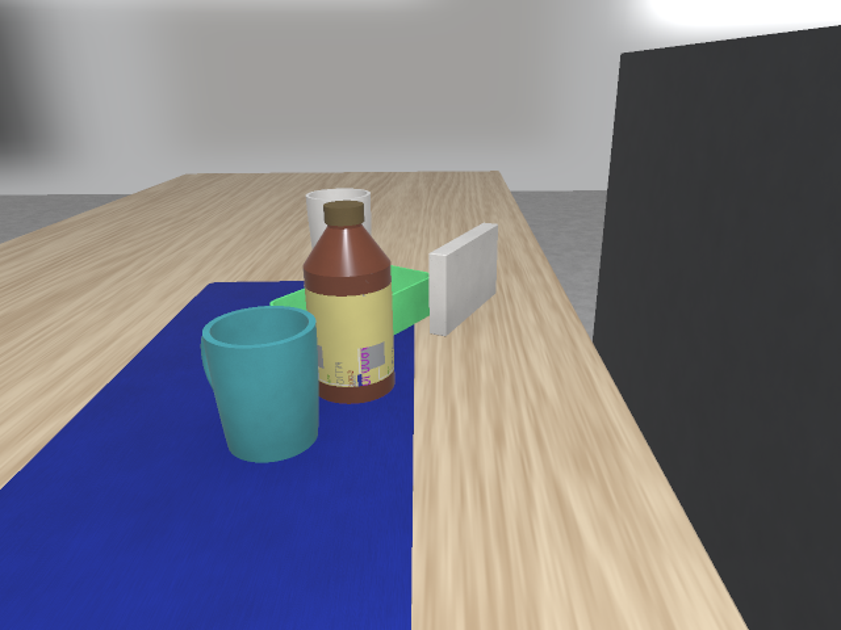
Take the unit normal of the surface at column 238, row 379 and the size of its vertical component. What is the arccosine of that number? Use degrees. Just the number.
88
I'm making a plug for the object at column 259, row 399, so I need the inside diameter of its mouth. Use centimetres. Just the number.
6
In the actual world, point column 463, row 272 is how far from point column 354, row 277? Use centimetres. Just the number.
20
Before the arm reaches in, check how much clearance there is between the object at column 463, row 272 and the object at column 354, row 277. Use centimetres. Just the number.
9
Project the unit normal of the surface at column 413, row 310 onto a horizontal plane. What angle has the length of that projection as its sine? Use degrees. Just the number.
90
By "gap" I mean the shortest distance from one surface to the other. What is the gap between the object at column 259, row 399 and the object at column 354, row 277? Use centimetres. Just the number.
2
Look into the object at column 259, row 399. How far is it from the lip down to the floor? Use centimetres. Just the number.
8
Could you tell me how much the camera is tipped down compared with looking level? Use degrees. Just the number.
22
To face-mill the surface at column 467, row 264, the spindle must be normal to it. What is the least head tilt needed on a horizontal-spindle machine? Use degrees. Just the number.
0
